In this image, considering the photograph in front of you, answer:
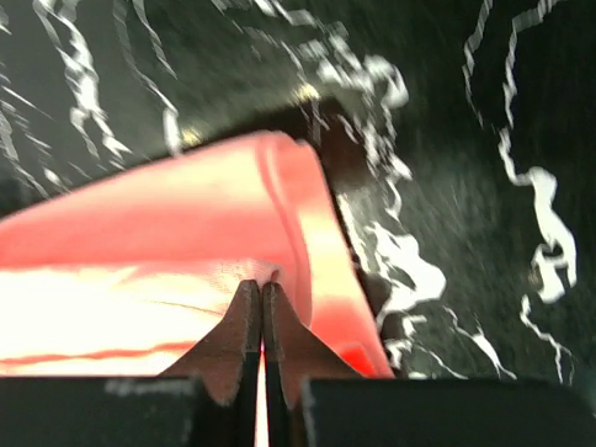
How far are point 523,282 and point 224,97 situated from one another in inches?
5.35

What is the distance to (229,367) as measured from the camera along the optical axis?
0.082 meters

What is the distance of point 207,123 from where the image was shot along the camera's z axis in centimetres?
20.4

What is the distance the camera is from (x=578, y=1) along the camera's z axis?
0.138 meters

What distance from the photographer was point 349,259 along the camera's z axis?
0.681 ft

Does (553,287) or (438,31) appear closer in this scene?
(438,31)

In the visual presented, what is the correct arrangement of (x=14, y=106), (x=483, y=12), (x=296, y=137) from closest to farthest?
(x=483, y=12) → (x=296, y=137) → (x=14, y=106)

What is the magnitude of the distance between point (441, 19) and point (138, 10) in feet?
0.384

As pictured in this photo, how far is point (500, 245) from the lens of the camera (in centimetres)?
18.1

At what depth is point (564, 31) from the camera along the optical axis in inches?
5.61

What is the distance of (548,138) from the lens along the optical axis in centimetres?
15.8

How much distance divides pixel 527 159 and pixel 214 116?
11.9 cm

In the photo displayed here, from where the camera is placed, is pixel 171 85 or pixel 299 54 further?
pixel 171 85

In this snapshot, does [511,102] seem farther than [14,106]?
No

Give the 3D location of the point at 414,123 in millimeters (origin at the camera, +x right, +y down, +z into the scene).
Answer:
(40, -35, 171)

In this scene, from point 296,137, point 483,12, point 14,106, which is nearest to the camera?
point 483,12

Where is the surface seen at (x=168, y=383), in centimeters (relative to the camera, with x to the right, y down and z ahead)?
(-0.9, 1.1, 3.3)

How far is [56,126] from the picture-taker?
23.9 centimetres

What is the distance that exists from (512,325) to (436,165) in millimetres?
74

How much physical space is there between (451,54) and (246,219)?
0.100 metres

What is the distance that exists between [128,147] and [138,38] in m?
0.053

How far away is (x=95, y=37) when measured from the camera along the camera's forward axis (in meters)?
0.204

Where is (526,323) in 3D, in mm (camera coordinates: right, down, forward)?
(89, 39, 193)
